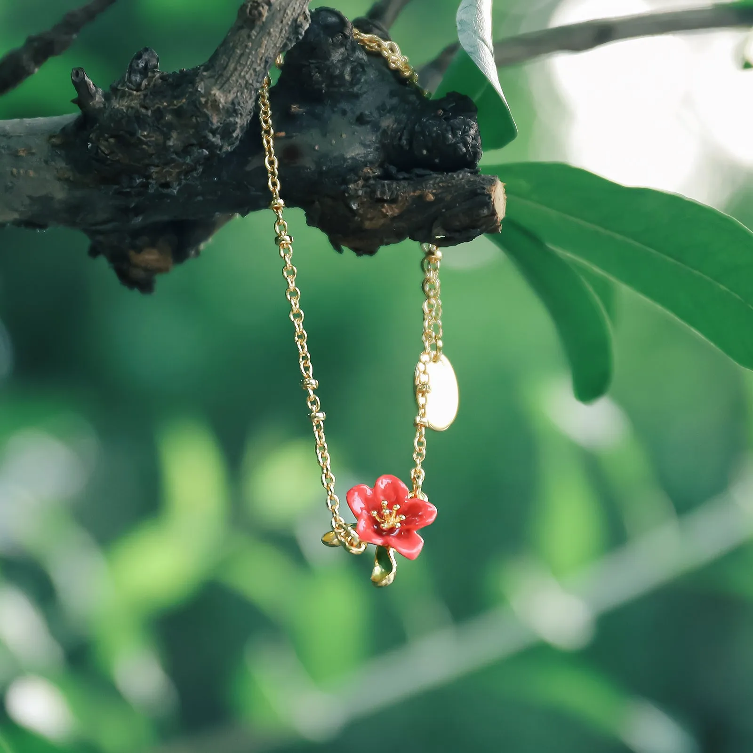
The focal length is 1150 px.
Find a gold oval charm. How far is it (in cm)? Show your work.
Location: (441, 394)
Edges: (441, 431), (442, 354)
Apparent span = √((442 − 441)² + (431 − 354)²) = 77 px
Real span ≈ 1.1 cm
Distance = focal length × real span / apparent span = 1150 × 1.1 / 77 = 16.4 cm
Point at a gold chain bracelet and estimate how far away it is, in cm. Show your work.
Location: (432, 383)
Edges: (353, 32), (390, 582)
Apparent span = √((390 − 353)² + (582 − 32)²) = 551 px
Real span ≈ 7.5 cm
Distance = focal length × real span / apparent span = 1150 × 7.5 / 551 = 15.7 cm
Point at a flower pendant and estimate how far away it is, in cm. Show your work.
Location: (389, 522)
Edges: (382, 476), (393, 579)
Apparent span = √((393 − 382)² + (579 − 476)²) = 104 px
Real span ≈ 1.4 cm
Distance = focal length × real span / apparent span = 1150 × 1.4 / 104 = 15.5 cm
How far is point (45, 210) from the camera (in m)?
0.141
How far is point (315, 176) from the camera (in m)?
0.140
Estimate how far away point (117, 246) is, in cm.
15.1
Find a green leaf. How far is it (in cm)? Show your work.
Location: (564, 309)
Edges: (512, 221), (608, 385)
Apparent span = √((608 − 512)² + (385 − 221)²) = 190 px
Real span ≈ 2.7 cm
Distance = focal length × real span / apparent span = 1150 × 2.7 / 190 = 16.3 cm
